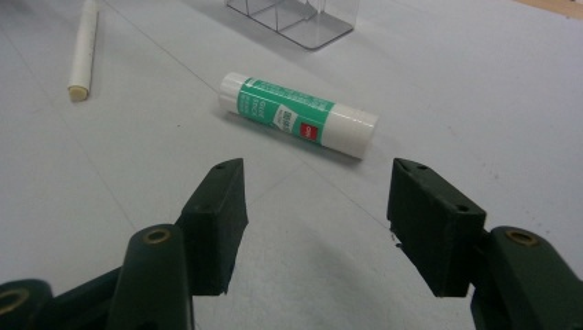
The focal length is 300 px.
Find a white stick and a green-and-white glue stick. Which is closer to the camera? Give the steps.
White stick: pixel (84, 47), depth ≈ 23.7 cm
Green-and-white glue stick: pixel (299, 116), depth ≈ 16.8 cm
Depths: 16.8 < 23.7
Answer: green-and-white glue stick
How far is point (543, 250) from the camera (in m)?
0.061
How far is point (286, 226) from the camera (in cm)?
15.1
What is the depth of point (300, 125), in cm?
17.0
